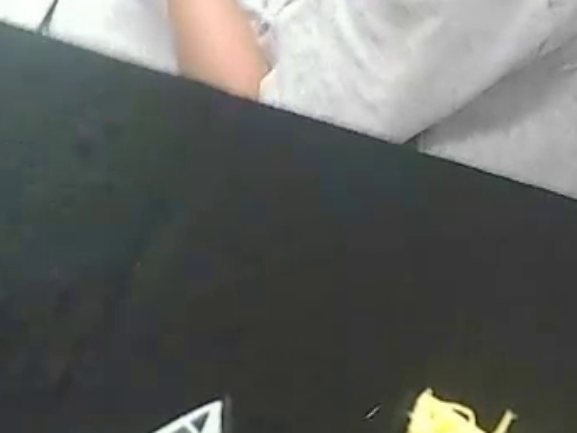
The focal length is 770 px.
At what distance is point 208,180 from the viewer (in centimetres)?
35.9

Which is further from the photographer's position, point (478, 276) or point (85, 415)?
point (478, 276)

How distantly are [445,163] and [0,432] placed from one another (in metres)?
0.266

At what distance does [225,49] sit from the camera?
50.3 cm

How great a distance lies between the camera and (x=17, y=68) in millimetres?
383

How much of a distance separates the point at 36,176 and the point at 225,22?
22.0 centimetres

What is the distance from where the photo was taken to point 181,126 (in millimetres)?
384

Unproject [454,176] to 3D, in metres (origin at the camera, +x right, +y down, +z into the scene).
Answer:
(0.088, -0.021, 0.411)

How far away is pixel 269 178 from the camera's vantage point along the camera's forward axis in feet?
1.218

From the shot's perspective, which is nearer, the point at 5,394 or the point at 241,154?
the point at 5,394

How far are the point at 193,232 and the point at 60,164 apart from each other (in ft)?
0.224

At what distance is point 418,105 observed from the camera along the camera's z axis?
0.482 meters

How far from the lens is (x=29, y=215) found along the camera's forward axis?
1.032 ft

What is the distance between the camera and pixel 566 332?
34.6 centimetres

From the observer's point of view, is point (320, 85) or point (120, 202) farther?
point (320, 85)

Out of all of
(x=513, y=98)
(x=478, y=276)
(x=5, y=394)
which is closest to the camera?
(x=5, y=394)

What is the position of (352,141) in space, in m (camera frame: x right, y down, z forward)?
(0.034, -0.040, 0.411)

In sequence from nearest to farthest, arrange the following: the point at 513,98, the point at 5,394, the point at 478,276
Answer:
1. the point at 5,394
2. the point at 478,276
3. the point at 513,98

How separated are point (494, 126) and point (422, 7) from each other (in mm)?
88

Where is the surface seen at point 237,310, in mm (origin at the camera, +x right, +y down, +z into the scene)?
(-20, 37, 306)

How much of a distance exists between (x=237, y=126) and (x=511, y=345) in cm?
17.1

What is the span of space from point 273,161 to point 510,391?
0.505 feet

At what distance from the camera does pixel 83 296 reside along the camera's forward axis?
291mm
